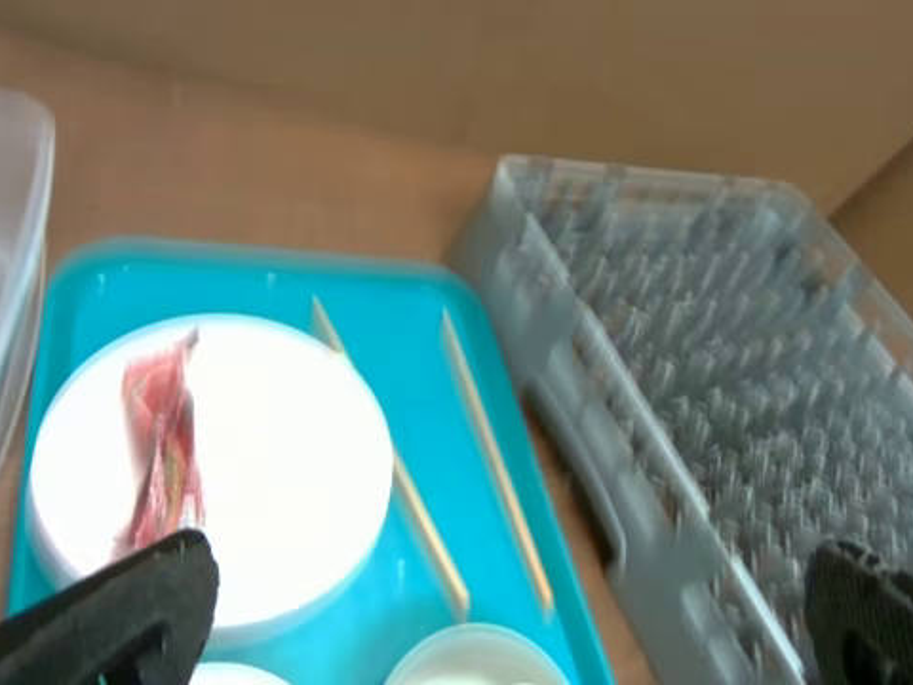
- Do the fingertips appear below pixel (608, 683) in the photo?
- no
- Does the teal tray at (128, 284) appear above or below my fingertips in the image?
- above
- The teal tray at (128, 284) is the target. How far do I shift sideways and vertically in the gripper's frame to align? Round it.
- 0.25 m to the left and 0.07 m down
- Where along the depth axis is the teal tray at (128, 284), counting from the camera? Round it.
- about 0.40 m
